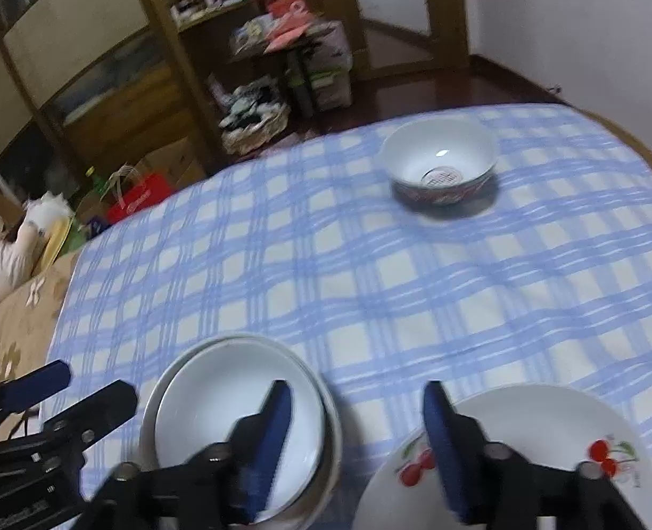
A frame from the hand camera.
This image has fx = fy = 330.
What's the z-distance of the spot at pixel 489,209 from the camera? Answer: 28.2 cm.
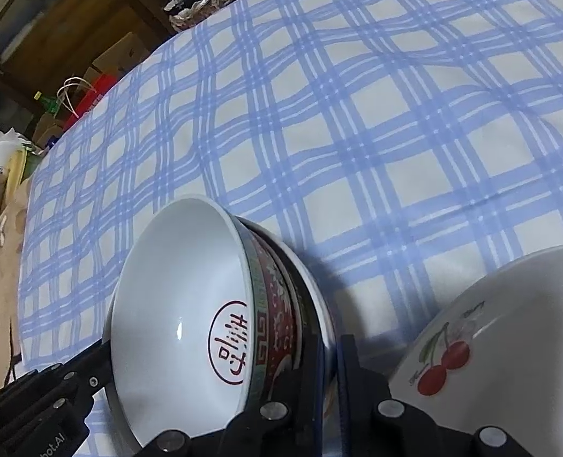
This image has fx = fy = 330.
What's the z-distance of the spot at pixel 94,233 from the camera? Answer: 29.4 cm.
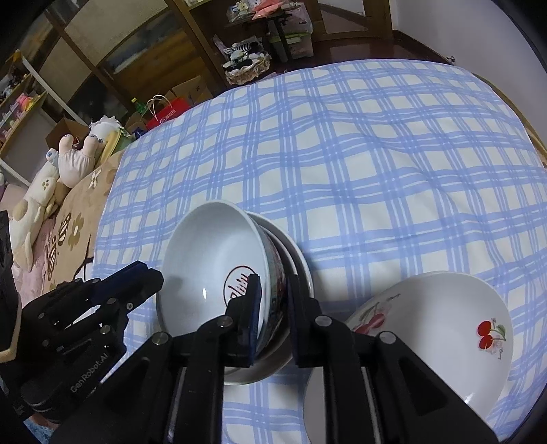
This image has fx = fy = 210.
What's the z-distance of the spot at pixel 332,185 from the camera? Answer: 20.4 cm.
